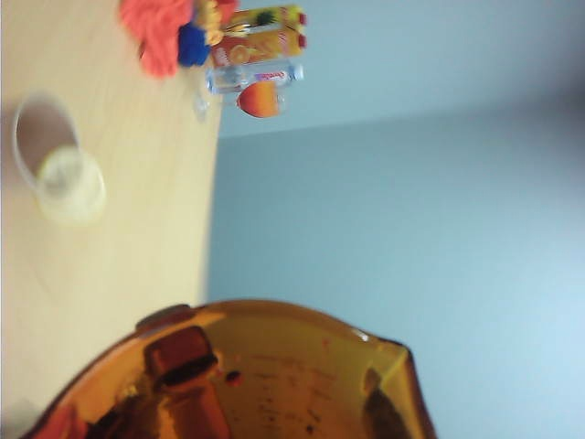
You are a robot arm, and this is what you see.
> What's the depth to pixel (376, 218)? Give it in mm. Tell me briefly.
In this image, the depth of pixel (376, 218) is roughly 2034 millimeters.
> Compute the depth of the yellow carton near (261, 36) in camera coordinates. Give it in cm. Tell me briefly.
From the viewpoint of this photo, the yellow carton near (261, 36) is 103.3 centimeters away.
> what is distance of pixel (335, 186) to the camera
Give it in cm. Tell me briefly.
The z-distance from the camera to pixel (335, 186) is 220.6 centimeters.
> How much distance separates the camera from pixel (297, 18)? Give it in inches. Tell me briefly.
The camera is separated from pixel (297, 18) by 41.7 inches.
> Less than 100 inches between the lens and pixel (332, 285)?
Yes.
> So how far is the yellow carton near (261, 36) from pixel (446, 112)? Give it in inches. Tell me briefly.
Taking depth into account, the yellow carton near (261, 36) and pixel (446, 112) are 66.6 inches apart.
